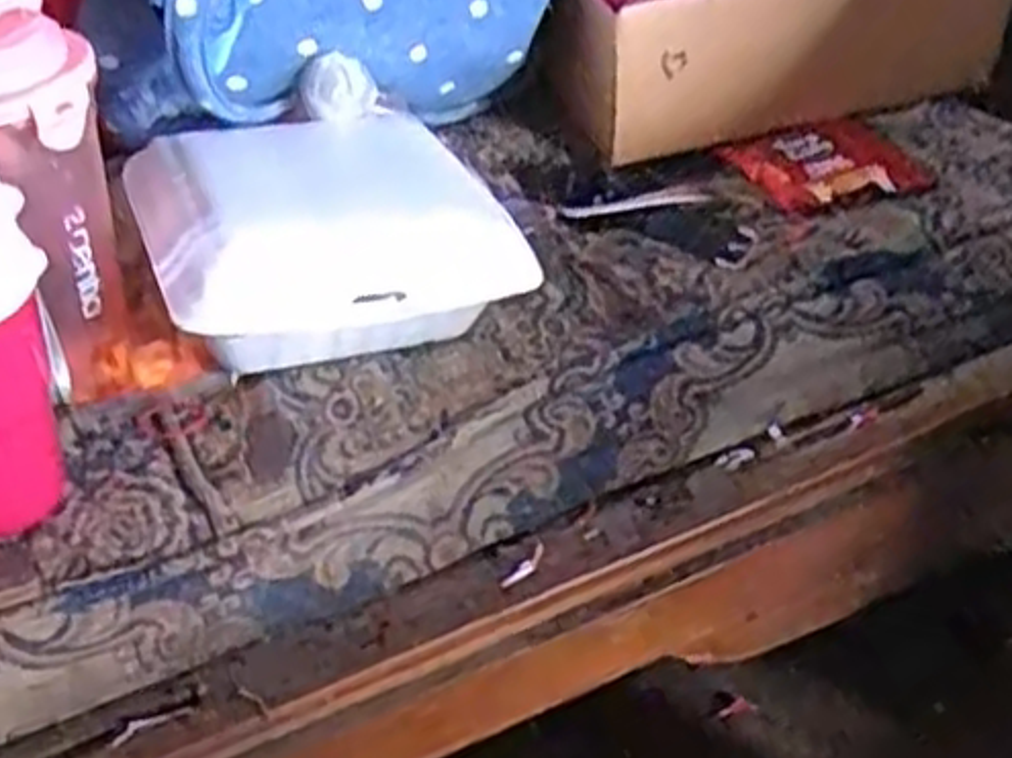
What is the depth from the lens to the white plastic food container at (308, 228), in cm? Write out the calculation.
Opposite edges: (154, 278), (512, 217)
Real size across the view: about 19.0 cm
Size in pixels = sqrt((512 - 154)^2 + (278 - 217)^2) = 363 px
Focal length: about 1190 px
Depth = focal length * real size / size in pixels = 1190 * 19.0 / 363 = 62.3 cm
